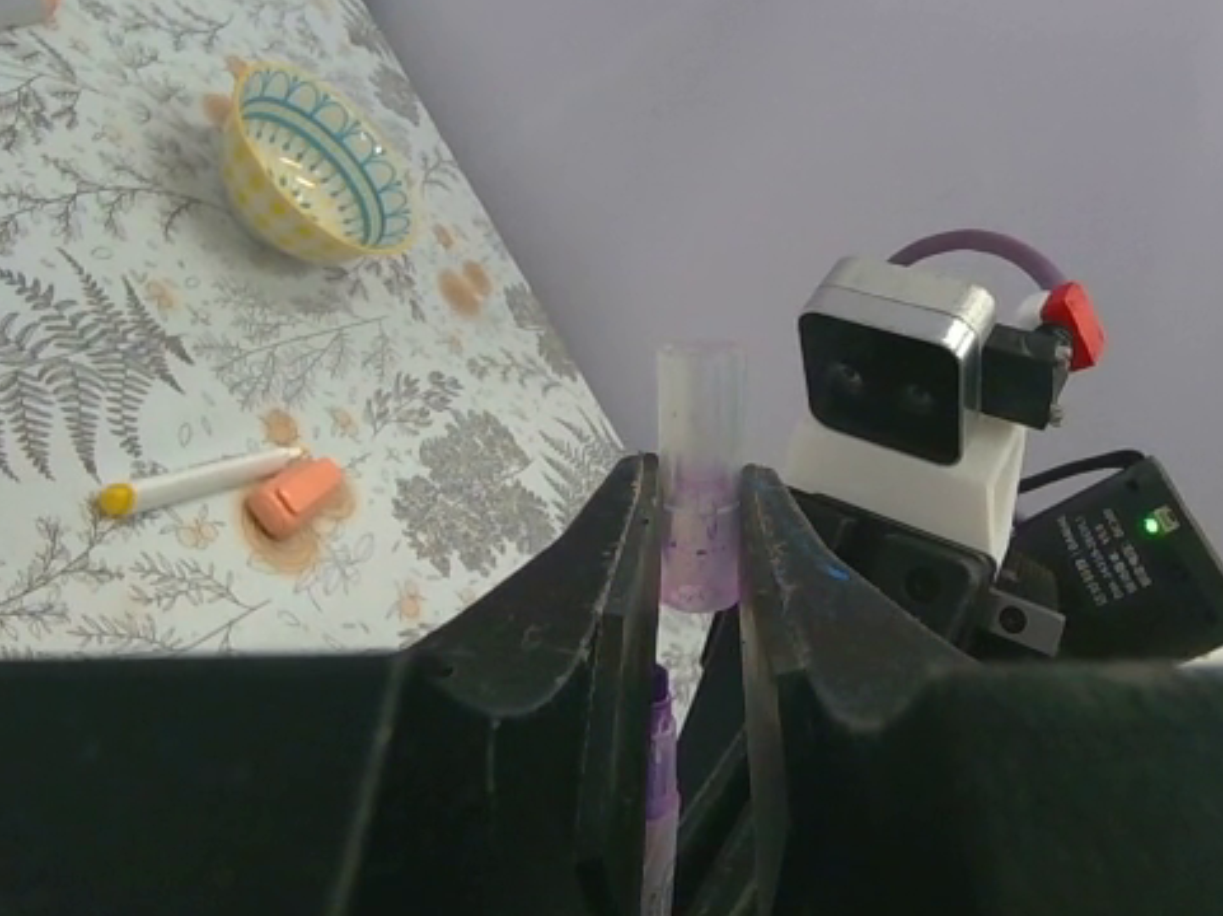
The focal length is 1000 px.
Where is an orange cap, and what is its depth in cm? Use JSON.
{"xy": [288, 497], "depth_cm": 43.4}
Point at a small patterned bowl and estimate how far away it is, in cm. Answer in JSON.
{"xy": [316, 184], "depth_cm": 58.2}
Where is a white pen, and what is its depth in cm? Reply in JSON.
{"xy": [214, 477], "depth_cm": 41.7}
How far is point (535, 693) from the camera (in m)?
0.065
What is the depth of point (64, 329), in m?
0.401
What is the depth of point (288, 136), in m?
0.567
